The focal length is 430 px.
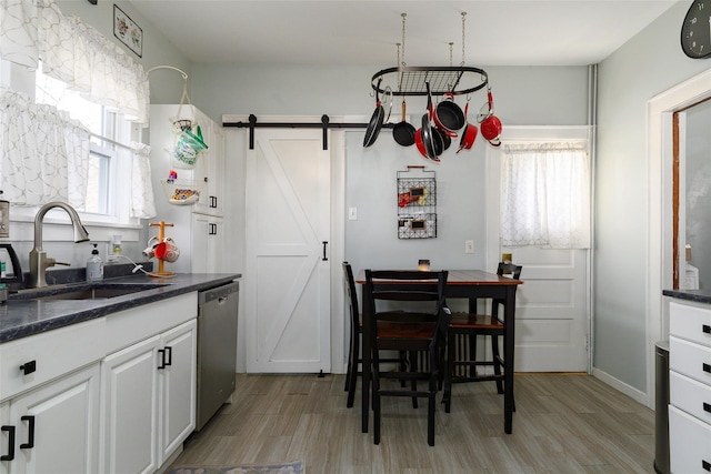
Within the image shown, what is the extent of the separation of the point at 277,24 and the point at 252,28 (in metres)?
0.20

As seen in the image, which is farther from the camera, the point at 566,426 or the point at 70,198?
the point at 566,426

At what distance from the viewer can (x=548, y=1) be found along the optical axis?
108 inches

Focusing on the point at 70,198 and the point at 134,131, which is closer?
the point at 70,198

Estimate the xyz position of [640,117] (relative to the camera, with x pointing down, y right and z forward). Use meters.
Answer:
(-0.88, 2.08, 3.13)

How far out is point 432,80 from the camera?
11.6ft

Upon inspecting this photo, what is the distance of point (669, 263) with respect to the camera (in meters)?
2.90

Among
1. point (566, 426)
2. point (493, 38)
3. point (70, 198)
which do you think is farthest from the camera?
point (493, 38)

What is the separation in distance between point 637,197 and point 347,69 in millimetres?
2535

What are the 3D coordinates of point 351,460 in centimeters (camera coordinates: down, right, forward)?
(116, -2, 223)

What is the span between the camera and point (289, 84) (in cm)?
378

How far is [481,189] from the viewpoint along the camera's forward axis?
3758 mm

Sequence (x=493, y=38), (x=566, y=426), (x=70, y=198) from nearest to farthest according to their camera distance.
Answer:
(x=70, y=198), (x=566, y=426), (x=493, y=38)

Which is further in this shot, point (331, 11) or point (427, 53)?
point (427, 53)

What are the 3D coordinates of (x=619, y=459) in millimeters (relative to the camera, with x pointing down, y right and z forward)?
(1168, 1387, 2250)

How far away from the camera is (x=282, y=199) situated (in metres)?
3.74

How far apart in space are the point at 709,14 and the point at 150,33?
356cm

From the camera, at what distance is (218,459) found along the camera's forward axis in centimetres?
222

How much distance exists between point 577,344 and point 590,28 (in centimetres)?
255

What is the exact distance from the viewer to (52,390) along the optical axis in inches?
48.0

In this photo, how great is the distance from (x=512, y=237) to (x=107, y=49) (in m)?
3.25

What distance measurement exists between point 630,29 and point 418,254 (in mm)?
2288

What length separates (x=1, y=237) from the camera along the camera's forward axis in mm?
1627
